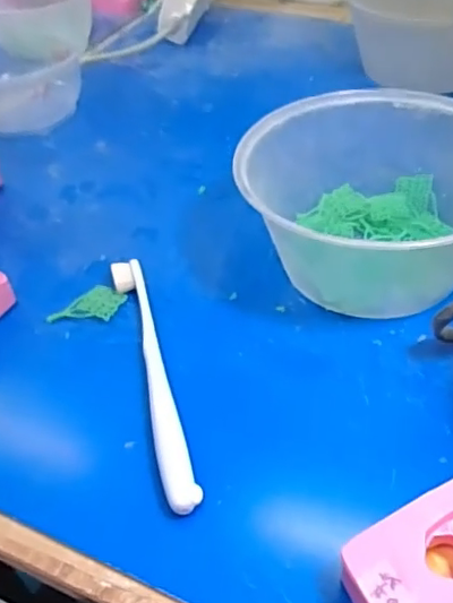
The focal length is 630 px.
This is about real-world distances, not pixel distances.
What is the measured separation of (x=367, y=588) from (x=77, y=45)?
0.65 meters

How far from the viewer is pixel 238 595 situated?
0.872ft

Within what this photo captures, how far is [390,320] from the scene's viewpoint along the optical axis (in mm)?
376

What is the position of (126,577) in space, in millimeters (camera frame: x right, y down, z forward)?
(-44, 122, 281)

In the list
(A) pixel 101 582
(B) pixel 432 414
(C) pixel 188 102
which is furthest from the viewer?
(C) pixel 188 102

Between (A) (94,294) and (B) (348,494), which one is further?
(A) (94,294)

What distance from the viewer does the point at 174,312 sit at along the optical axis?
1.275 ft

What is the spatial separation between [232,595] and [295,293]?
190 mm

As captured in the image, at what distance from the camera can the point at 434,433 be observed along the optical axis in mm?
315

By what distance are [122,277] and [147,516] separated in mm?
162

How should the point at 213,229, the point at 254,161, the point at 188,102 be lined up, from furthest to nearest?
the point at 188,102 → the point at 213,229 → the point at 254,161

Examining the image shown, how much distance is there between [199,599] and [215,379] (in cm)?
11.7

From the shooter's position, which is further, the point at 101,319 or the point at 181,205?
the point at 181,205

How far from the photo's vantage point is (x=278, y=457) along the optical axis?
12.29 inches

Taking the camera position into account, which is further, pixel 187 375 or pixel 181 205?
pixel 181 205

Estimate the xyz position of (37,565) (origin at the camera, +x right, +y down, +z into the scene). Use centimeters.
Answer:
(-8.5, 11.9, 28.9)

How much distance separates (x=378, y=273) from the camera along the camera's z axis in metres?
0.37

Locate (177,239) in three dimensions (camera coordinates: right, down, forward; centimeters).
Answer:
(-3.4, -4.3, 45.1)

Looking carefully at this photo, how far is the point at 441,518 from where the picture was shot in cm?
24.7

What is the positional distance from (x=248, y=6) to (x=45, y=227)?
0.43m

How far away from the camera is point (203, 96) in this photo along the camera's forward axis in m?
0.60

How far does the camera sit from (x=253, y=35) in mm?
695

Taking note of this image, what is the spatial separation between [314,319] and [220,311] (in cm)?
5.8
